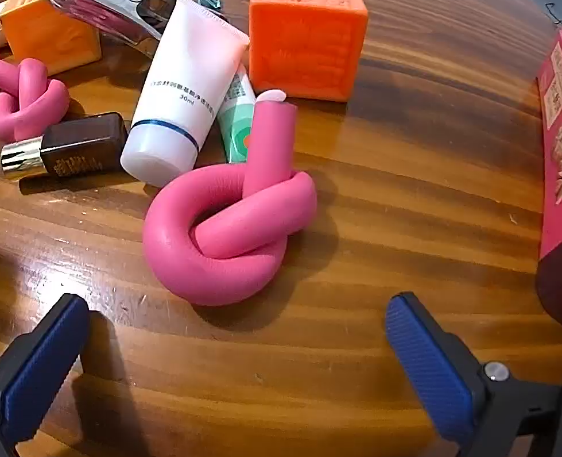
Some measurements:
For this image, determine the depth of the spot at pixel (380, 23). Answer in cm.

23.1 cm

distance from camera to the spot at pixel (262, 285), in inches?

4.3 in

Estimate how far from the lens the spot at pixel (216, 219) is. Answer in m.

0.105 m

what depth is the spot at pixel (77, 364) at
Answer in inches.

3.9 in

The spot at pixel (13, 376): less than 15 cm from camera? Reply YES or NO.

YES

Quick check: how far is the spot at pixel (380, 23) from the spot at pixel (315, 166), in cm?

16.5 cm

